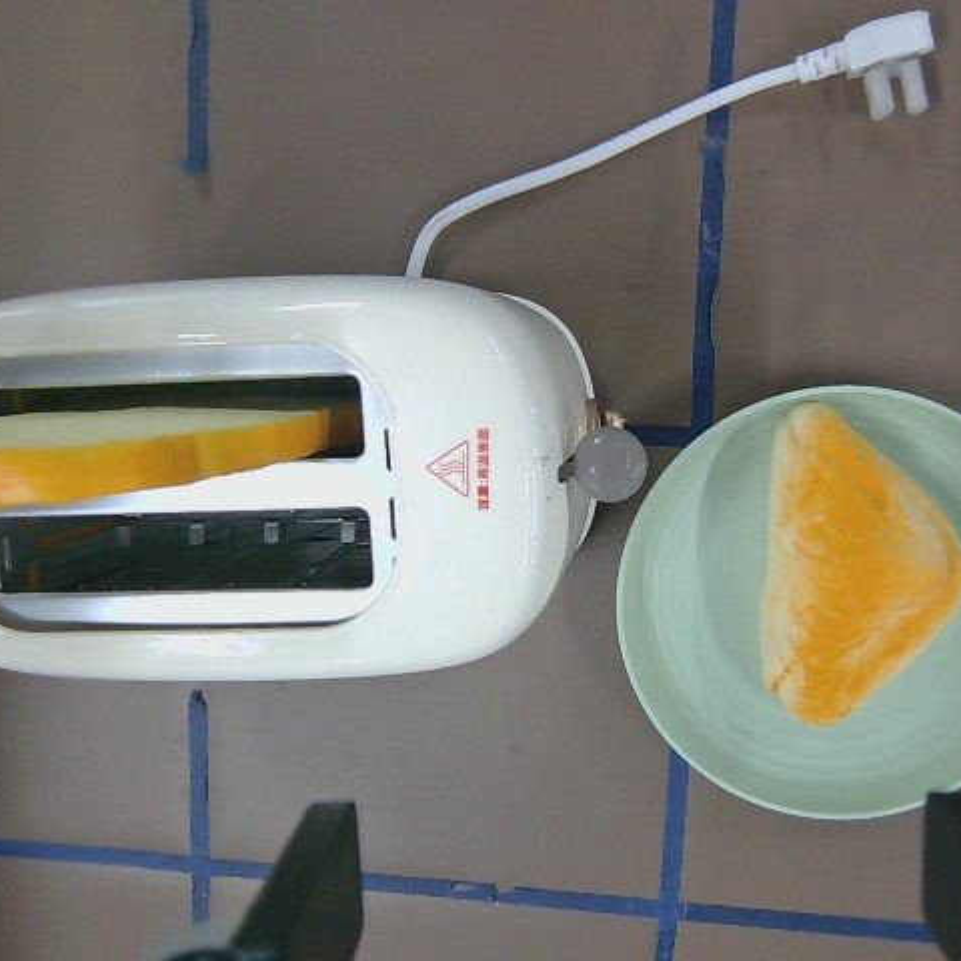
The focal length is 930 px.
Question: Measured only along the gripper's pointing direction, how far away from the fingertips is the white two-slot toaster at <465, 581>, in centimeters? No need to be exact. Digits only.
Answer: 13

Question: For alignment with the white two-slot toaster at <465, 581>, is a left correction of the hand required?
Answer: yes

